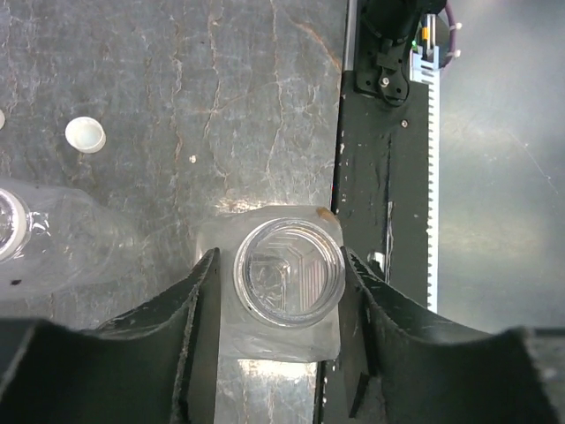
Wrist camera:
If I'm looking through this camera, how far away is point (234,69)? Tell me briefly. Measured from the camera, point (234,69) is 37 cm away.
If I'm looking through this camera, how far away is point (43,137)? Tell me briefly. Measured from the camera, point (43,137) is 32 cm away.
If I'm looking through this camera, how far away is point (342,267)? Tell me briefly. Measured from the camera, point (342,267) is 13 cm away.
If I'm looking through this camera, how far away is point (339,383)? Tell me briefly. Measured from the camera, point (339,383) is 35 cm away.
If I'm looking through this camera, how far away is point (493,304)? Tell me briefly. Measured from the camera, point (493,304) is 40 cm away.
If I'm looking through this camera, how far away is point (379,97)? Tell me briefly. Measured from the camera, point (379,97) is 41 cm away.
